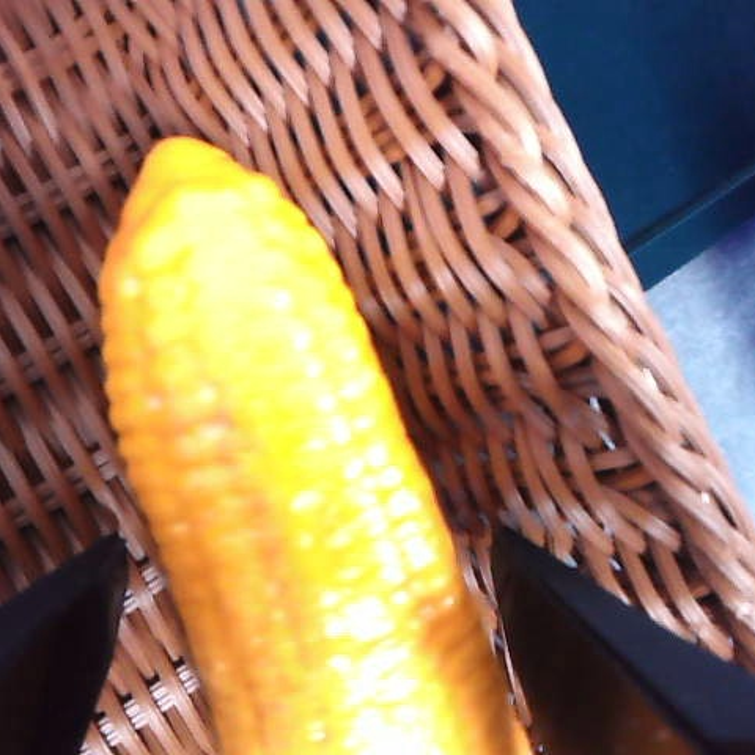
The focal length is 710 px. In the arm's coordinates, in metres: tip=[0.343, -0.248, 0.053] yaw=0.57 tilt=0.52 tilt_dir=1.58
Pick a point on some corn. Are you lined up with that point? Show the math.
Corn: pixel (287, 504)
Spot straight below the gripper: (318, 550)
Gap right in the picture ≈ -0.011 m
Gap up in the picture ≈ 0.011 m
Picture right, in the arm's axes = (cos(yaw), sin(yaw)) = (cos(0.57), sin(0.57)) = (0.842, 0.540)
Picture up, in the arm's axes = (-sin(yaw), cos(yaw)) = (-0.540, 0.842)
Move = gap right × picture right + gap up × picture up = -0.011 × (0.842, 0.540) + 0.011 × (-0.540, 0.842) = (-0.015, 0.003) m
Goal = tip + move = (0.343, -0.248) + (-0.015, 0.003) = (0.328, -0.245) m
Length of the move = √((-0.015)² + 0.003²) = 0.015 m
Lined up (within 0.02 m)? 0.015 < 0.02, so yes
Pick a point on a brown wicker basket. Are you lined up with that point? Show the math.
Brown wicker basket: pixel (505, 283)
Spot straight below the gripper: (318, 550)
Gap right in the picture ≈ 0.024 m
Gap up in the picture ≈ 0.043 m
Picture right, in the arm's axes = (cos(yaw), sin(yaw)) = (cos(0.57), sin(0.57)) = (0.842, 0.540)
Picture up, in the arm's axes = (-sin(yaw), cos(yaw)) = (-0.540, 0.842)
Move = gap right × picture right + gap up × picture up = 0.024 × (0.842, 0.540) + 0.043 × (-0.540, 0.842) = (-0.003, 0.049) m
Goal = tip + move = (0.343, -0.248) + (-0.003, 0.049) = (0.340, -0.199) m
Length of the move = √((-0.003)² + 0.049²) = 0.049 m
Lined up (within 0.02 m)? 0.049 ≥ 0.02, so no
